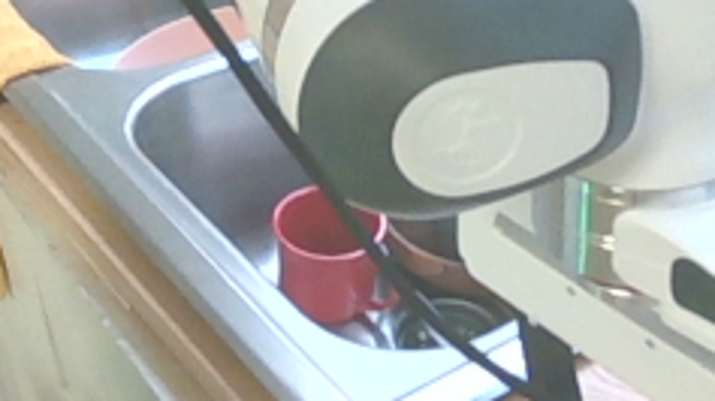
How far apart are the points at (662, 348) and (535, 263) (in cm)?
7.3
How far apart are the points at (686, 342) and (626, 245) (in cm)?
6.1
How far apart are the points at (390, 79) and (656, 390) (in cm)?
21.2
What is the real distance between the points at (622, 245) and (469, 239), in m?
0.139
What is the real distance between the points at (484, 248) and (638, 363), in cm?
9.6
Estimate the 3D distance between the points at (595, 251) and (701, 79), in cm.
8.2
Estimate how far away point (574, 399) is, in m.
0.587
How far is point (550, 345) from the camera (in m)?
0.555
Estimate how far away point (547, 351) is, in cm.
55.9
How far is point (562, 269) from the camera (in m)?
0.508
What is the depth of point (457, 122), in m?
0.353
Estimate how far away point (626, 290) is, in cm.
46.1
